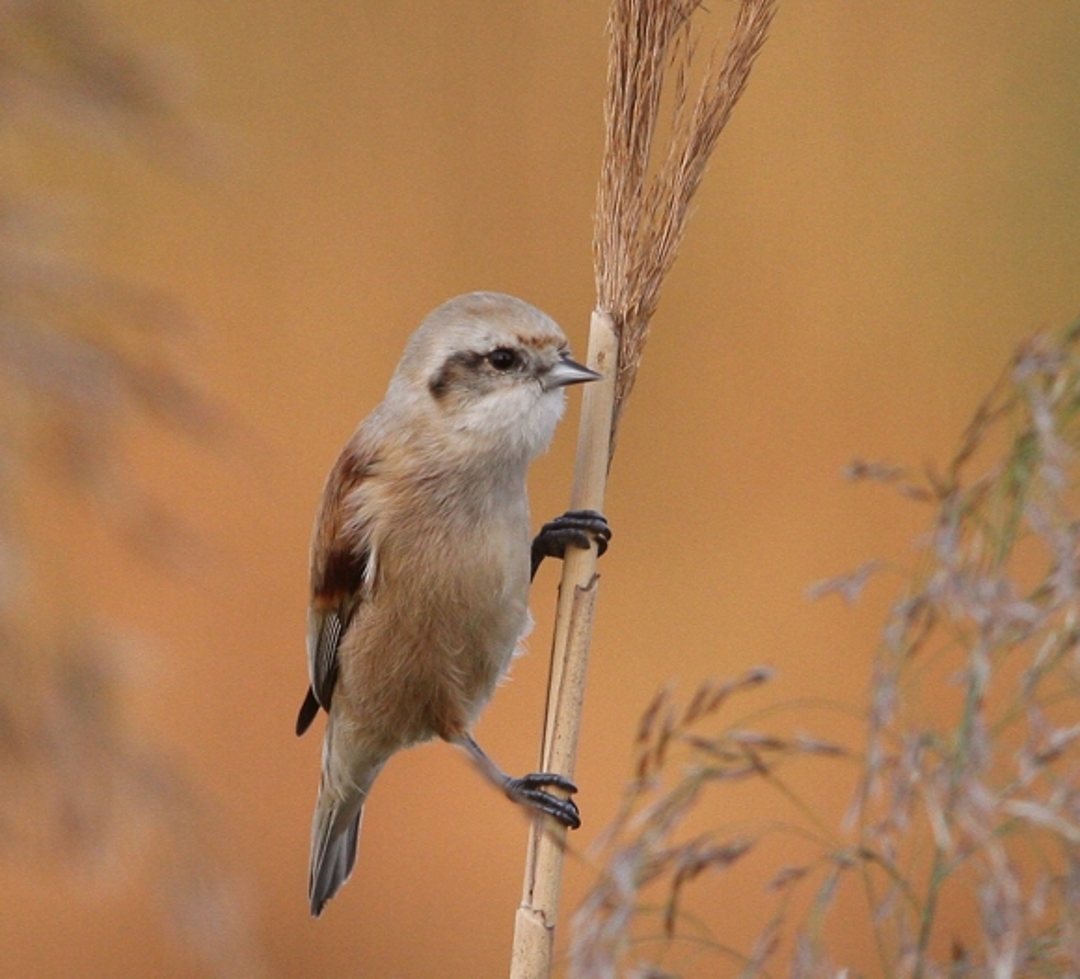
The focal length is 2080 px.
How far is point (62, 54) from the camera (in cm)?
21.8
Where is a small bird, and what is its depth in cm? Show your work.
Position in the image: (436, 561)
Endpoints: (319, 912), (503, 298)
Span in the image = sqrt((503 - 319)^2 + (912 - 298)^2) = 641 px
Actual span: about 10.3 cm
Distance from the camera = focal length * actual span / span in the image = 2080 * 10.3 / 641 = 33.4 cm
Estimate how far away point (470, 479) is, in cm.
32.8
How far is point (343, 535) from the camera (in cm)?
33.9
